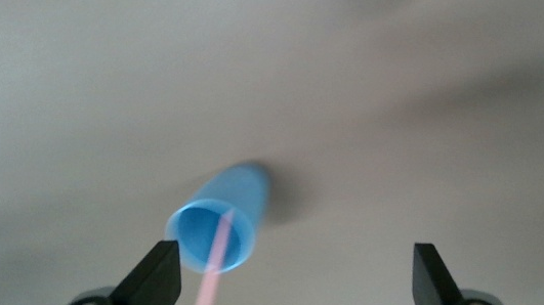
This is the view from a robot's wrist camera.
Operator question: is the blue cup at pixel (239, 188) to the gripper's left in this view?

yes

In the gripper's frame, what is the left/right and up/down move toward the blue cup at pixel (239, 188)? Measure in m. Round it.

0.08 m left; 0.05 m down

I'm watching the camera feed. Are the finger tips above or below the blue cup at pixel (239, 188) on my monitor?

below

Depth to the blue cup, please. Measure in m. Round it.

~0.41 m

